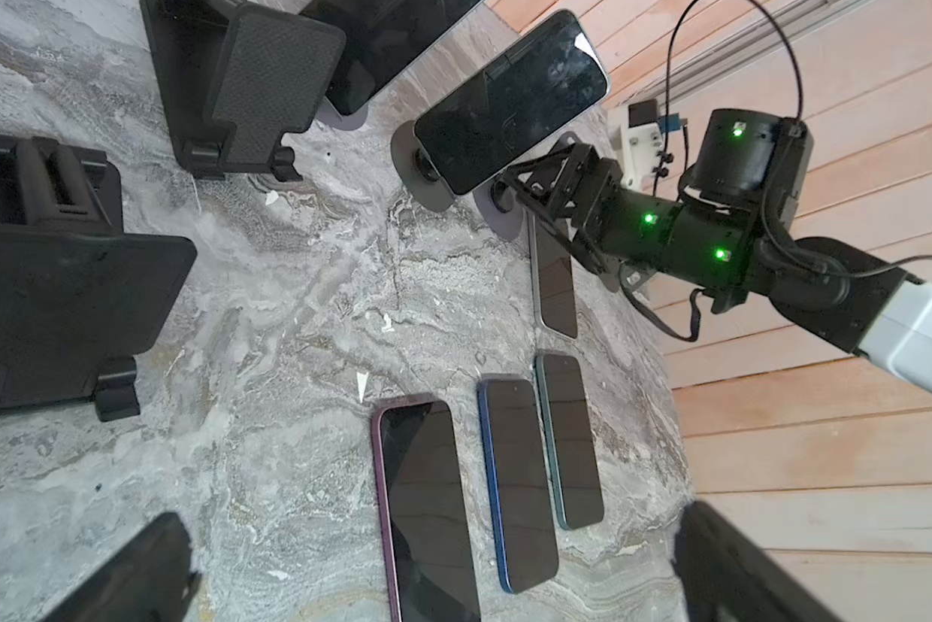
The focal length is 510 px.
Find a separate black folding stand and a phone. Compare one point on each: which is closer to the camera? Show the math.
Separate black folding stand: at (52, 292), depth ≈ 17.2 cm
Phone: at (433, 596), depth ≈ 32.8 cm
Compare the depths: 17.2 < 32.8
Closer to the camera: separate black folding stand
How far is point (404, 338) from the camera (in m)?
0.386
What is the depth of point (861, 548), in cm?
59.8
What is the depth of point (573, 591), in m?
0.433
